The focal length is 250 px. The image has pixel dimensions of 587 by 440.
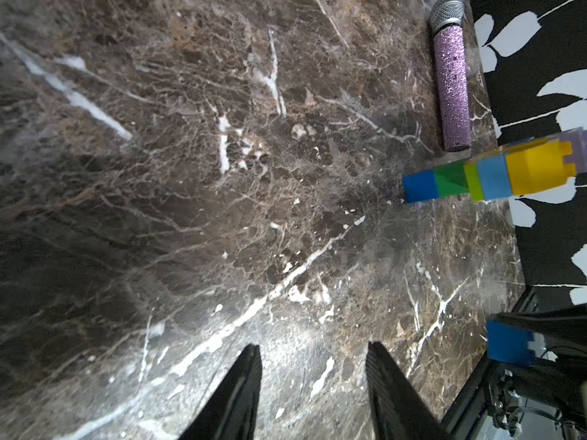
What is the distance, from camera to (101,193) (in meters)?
0.14

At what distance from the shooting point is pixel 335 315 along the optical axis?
218 millimetres

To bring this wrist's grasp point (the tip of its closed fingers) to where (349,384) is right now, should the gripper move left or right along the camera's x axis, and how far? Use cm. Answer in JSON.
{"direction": "right", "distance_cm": 4.3}

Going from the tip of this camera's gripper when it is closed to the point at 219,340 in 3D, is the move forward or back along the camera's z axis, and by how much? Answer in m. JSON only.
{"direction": "forward", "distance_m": 0.066}

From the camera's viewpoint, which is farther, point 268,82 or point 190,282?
point 268,82

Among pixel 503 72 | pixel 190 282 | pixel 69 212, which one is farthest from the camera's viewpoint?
pixel 503 72

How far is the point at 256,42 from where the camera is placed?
0.660 feet

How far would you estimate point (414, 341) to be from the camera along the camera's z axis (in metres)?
0.28

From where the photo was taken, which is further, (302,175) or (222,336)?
(302,175)

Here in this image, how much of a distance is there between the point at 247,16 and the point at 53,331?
0.23 metres

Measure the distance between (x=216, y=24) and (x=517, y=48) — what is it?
2.519ft

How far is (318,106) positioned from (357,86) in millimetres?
73

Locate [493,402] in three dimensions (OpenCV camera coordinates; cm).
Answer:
(30.5, 26.0, 36.2)

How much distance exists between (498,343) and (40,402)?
0.31 metres

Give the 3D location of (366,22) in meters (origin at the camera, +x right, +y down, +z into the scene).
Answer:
(0.091, -0.230, 0.295)

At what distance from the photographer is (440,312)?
1.056 ft

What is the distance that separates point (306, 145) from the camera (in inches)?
8.64

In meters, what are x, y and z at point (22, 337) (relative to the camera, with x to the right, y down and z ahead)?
(-0.117, 0.048, 0.117)

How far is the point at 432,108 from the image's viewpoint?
0.38m

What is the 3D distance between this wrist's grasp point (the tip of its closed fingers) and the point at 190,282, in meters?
0.09

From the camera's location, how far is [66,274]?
0.13 metres

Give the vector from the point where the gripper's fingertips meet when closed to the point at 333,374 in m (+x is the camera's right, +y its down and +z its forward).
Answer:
(0.028, 0.074, 0.114)

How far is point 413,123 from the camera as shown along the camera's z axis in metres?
0.34

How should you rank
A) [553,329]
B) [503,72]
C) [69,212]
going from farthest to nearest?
[503,72] > [553,329] > [69,212]

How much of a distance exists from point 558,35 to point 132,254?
87.8cm

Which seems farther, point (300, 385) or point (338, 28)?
point (338, 28)

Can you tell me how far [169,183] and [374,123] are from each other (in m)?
0.23
